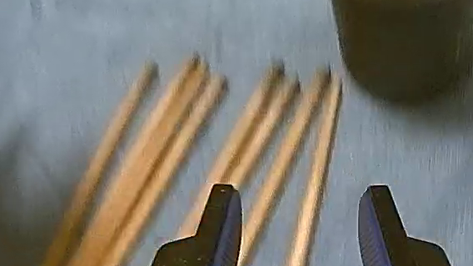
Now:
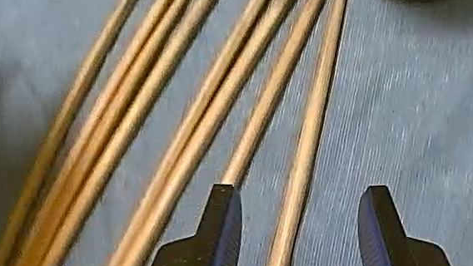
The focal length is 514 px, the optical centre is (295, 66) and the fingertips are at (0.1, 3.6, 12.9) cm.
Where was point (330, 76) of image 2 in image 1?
[324, 174]
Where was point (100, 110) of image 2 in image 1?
[112, 199]
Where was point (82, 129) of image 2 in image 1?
[95, 215]
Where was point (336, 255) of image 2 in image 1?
out of view
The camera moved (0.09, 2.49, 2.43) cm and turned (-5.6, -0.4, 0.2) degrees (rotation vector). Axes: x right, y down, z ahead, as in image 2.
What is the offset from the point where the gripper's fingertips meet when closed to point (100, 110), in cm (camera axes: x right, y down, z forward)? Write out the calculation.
In image 1: (112, 199)
Lens distortion: too large to triangulate
Estimated depth ≈ 24.7 cm
Right of the camera ≈ -9.9 cm
Down from the camera ≈ 2.2 cm
From the fingertips = (right, down, depth) − fingertips = (-9.9, 2.2, 24.7) − (0.1, 3.6, 12.9) = (-10.0, -1.4, 11.8) cm
Between the fingers? no
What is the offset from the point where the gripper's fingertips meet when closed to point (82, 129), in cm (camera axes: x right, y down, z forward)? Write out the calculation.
In image 1: (95, 215)
Lens distortion: too large to triangulate
Estimated depth ≈ 24.6 cm
Right of the camera ≈ -10.9 cm
Down from the camera ≈ 3.2 cm
From the fingertips = (right, down, depth) − fingertips = (-10.9, 3.2, 24.6) − (0.1, 3.6, 12.9) = (-11.0, -0.4, 11.7) cm
Between the fingers? no
